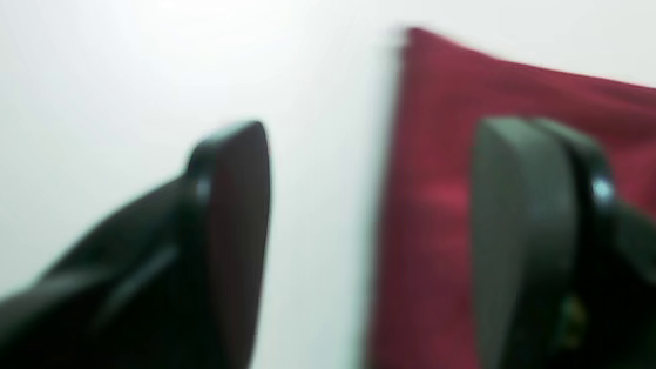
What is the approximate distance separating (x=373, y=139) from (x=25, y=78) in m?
0.102

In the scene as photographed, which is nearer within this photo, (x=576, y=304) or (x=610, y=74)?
(x=576, y=304)

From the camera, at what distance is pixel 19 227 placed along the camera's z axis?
0.588 feet

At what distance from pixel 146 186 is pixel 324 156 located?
0.175 ft

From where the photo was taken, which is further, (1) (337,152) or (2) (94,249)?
(1) (337,152)

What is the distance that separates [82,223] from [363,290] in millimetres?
82

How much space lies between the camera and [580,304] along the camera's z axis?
87 mm

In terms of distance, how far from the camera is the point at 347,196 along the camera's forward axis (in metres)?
0.200

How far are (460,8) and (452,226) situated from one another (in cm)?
7.7

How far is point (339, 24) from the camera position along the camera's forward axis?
0.210m

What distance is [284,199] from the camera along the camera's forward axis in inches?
7.67

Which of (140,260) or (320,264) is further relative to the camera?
(320,264)

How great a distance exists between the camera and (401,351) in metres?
0.187

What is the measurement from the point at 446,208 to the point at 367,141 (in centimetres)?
3.3

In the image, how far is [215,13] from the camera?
20.2cm

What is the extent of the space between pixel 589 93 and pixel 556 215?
0.525ft

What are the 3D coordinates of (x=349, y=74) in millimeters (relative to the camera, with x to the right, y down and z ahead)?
(7, -35, 207)

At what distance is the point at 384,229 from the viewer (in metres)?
0.199

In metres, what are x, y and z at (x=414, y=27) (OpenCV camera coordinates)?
(0.030, -0.053, 0.216)

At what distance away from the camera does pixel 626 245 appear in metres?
0.081

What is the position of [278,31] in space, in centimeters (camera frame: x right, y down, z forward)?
(-1.5, -4.8, 20.5)
